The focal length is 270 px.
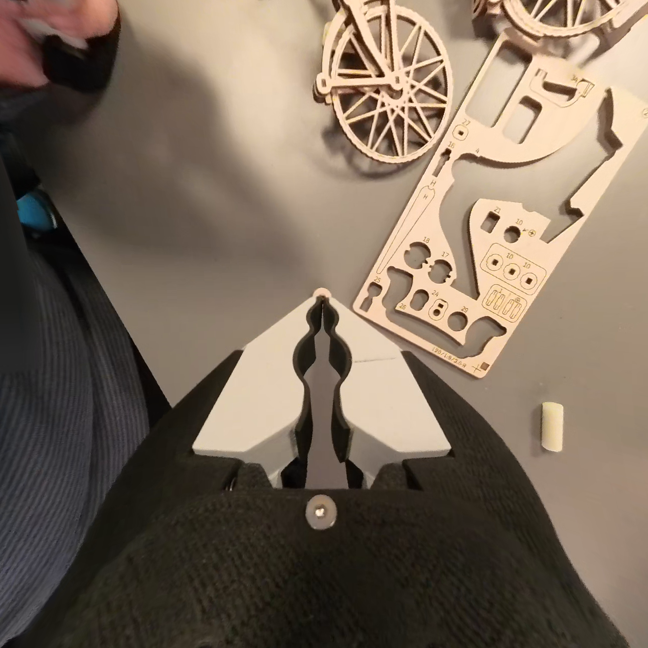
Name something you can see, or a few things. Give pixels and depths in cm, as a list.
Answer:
- punched-out wooden parts sheet (491,227): 15.5 cm
- table (210,210): 15.9 cm
- small white cylinder (552,426): 16.1 cm
- grey sleeve (70,385): 18.5 cm
- spoked wooden wheel (385,95): 13.6 cm

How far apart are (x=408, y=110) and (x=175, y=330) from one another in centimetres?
18.4

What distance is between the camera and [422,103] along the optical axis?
0.464 ft

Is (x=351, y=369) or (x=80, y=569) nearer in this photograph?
(x=80, y=569)

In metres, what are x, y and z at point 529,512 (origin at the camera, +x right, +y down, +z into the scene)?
(0.040, 0.037, 0.054)

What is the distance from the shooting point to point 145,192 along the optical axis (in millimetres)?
159

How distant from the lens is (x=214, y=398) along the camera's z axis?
7.8 centimetres

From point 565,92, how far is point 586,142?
1.12 inches

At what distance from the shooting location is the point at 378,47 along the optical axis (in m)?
0.146

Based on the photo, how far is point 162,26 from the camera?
147mm

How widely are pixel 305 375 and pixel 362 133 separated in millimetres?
143

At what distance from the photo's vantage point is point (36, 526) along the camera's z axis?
6.54 inches

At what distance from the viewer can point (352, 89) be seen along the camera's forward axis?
0.436 feet

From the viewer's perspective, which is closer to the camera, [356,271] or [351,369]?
[351,369]

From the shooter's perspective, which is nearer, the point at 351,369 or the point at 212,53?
the point at 351,369

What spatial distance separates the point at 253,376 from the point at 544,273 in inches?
6.63

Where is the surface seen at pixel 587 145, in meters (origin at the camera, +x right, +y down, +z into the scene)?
(0.143, -0.097, 0.148)

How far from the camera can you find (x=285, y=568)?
0.043 metres
